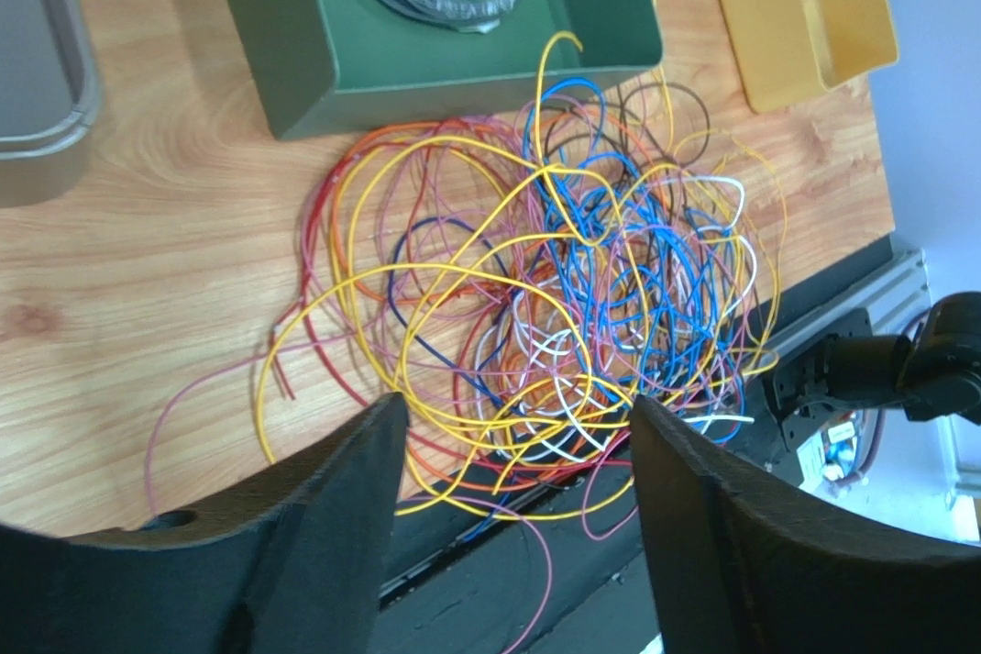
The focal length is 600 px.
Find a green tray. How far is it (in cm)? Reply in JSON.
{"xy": [359, 70], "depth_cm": 26.8}
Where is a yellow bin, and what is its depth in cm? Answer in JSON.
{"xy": [808, 42], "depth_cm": 42.8}
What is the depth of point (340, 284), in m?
0.235
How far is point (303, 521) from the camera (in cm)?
7.6
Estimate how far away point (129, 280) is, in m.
0.209
